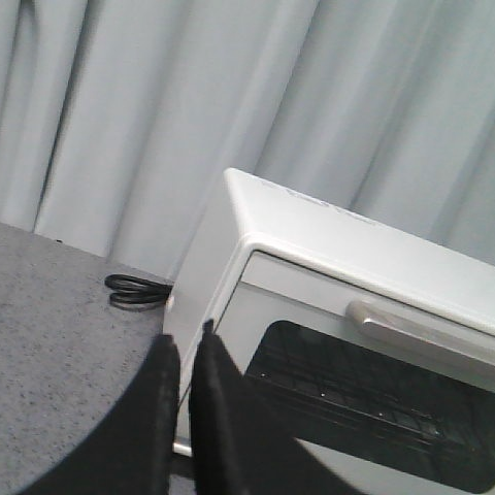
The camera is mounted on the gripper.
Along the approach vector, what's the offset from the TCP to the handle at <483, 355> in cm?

18.8

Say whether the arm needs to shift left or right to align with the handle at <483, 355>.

right

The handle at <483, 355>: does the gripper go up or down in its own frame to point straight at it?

down

